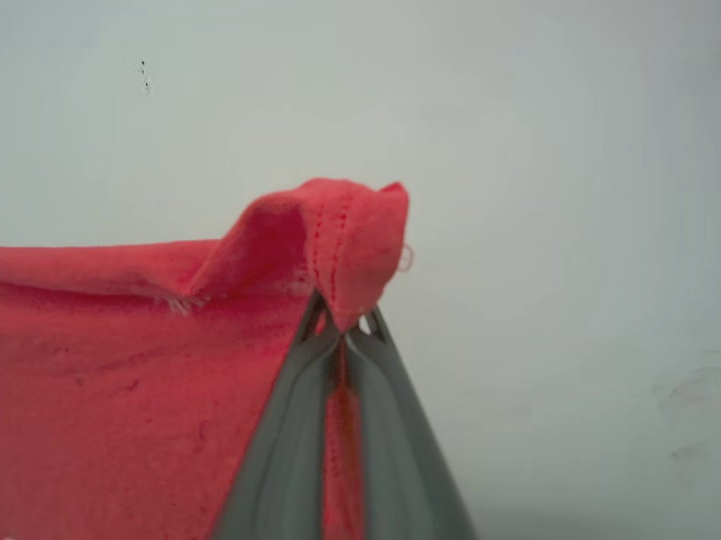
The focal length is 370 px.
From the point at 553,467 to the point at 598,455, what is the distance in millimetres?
60

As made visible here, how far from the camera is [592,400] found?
0.474m

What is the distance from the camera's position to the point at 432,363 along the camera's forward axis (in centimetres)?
48.9

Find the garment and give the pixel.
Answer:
(84,352)

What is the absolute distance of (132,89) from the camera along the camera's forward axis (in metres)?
0.438

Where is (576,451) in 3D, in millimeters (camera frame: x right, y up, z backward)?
(286, -241, -497)

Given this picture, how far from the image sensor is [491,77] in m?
0.394

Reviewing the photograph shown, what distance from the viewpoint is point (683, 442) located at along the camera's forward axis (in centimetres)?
47.4

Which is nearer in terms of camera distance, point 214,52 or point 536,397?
point 214,52

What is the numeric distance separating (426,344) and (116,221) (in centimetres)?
46.0

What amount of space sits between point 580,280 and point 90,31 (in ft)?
2.200

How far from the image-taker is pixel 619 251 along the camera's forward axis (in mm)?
420

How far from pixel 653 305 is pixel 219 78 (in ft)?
1.867

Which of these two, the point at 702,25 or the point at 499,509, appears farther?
the point at 499,509

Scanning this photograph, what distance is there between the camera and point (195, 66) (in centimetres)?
42.1

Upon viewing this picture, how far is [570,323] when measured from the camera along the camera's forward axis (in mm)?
450

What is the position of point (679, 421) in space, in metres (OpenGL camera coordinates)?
(0.397, -0.189, -0.466)
